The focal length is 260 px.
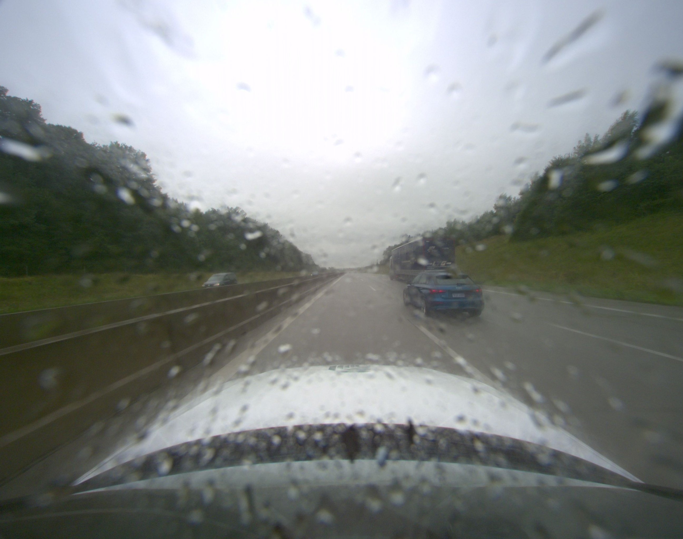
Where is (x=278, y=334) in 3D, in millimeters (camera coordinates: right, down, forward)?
(-1611, 1557, 6050)

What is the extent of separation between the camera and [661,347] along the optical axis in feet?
15.4

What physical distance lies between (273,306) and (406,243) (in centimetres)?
1329

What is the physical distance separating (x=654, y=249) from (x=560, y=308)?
14.2 meters

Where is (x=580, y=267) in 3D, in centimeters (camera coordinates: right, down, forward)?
(1765, -3, 1927)

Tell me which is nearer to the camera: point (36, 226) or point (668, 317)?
point (668, 317)

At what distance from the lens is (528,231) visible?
34.0 metres

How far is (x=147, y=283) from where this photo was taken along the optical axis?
3413 centimetres

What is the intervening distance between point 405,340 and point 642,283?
1644 cm

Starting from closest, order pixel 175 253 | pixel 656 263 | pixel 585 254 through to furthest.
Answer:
pixel 656 263 < pixel 585 254 < pixel 175 253

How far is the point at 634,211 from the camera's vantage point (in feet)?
72.7

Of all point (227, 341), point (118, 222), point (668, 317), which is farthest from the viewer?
point (118, 222)

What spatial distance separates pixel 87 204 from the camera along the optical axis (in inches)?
1557

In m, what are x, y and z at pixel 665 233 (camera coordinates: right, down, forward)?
(21.68, -2.30, 17.34)

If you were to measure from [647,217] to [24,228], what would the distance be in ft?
212

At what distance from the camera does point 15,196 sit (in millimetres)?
29574

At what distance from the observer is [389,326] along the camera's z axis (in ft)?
22.2

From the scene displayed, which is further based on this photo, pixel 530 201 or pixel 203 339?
pixel 530 201

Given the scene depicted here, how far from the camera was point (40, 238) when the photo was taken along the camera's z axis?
104 feet

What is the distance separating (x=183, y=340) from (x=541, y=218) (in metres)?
39.5

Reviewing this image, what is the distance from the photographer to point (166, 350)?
12.2 ft

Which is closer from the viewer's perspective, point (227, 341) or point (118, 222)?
point (227, 341)

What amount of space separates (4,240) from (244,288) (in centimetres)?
3691
